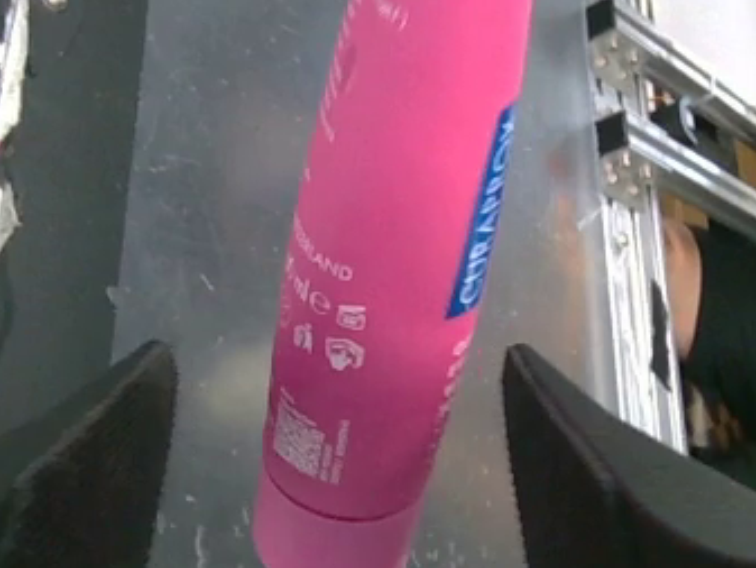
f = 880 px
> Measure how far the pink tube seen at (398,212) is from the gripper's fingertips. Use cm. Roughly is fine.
5 cm
